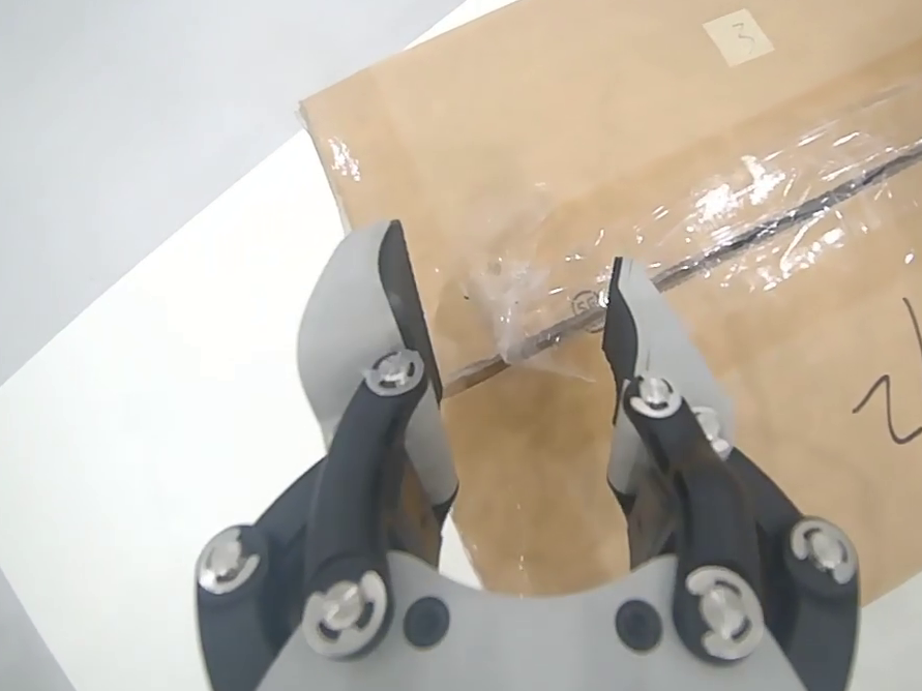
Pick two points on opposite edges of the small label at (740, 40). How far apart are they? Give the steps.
Actual size ~ 2.0 cm
Edges: (723, 15), (753, 59)
Apparent size = sqrt((753 - 723)**2 + (59 - 15)**2) = 53 px
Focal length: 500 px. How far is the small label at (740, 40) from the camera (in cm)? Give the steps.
Depth = focal length * actual size / apparent size = 500 * 2.0 / 53 = 18.9 cm
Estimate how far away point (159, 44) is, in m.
1.083
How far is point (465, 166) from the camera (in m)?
0.170
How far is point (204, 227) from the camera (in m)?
0.339
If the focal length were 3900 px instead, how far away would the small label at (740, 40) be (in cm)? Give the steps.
Depth = focal length * actual size / apparent size = 3900 * 2.0 / 53 = 147.2 cm
